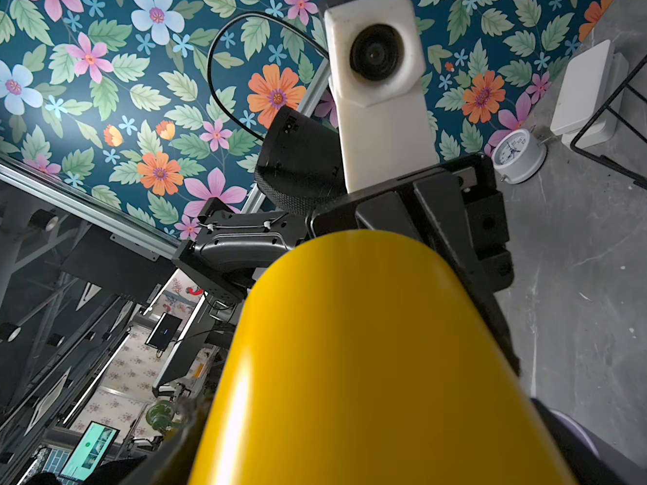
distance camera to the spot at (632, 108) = 0.399m.
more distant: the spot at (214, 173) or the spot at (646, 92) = The spot at (214, 173).
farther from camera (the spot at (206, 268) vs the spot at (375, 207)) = The spot at (206, 268).
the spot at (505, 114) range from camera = 0.681m.
